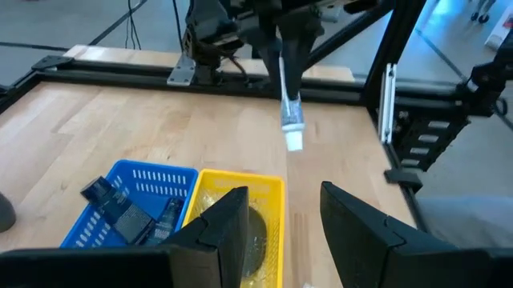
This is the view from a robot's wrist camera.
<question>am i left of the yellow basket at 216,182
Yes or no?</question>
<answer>no</answer>
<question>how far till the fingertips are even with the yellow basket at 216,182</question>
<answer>approximately 0.22 m</answer>
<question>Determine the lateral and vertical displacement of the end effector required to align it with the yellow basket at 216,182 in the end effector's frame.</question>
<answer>0.07 m left, 0.11 m down</answer>
